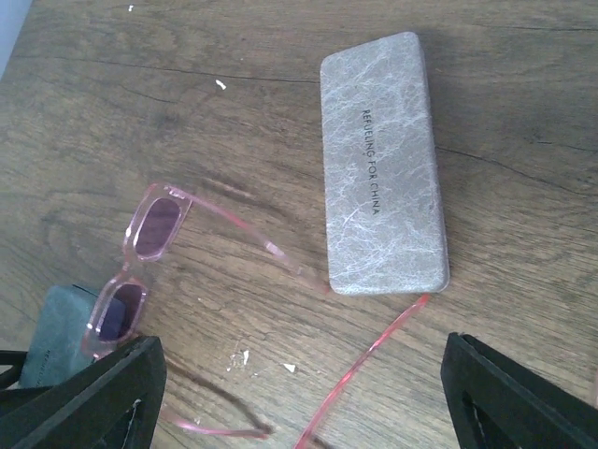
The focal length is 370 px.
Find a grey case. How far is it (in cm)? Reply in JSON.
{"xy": [385, 220], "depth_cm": 20.8}
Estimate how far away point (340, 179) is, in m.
0.225
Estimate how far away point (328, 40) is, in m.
0.289
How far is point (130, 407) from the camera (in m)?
0.083
